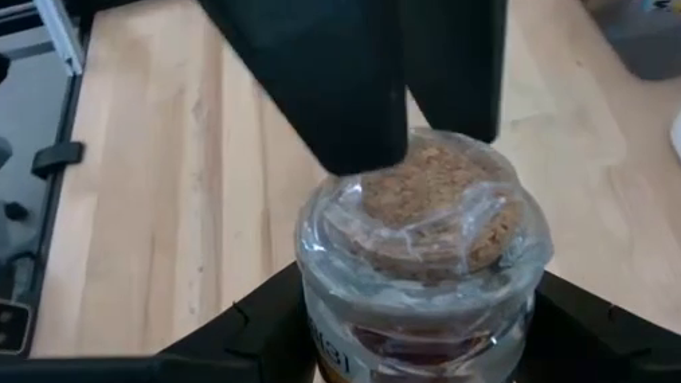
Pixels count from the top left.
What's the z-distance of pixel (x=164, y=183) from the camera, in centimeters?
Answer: roughly 45.7 cm
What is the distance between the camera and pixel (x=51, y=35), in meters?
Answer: roughly 0.548 m
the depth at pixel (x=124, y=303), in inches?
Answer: roughly 16.0 in
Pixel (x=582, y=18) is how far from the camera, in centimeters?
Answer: roughly 43.9 cm
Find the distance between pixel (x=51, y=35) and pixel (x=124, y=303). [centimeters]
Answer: roughly 36.0 cm
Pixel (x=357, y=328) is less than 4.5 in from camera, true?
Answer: yes
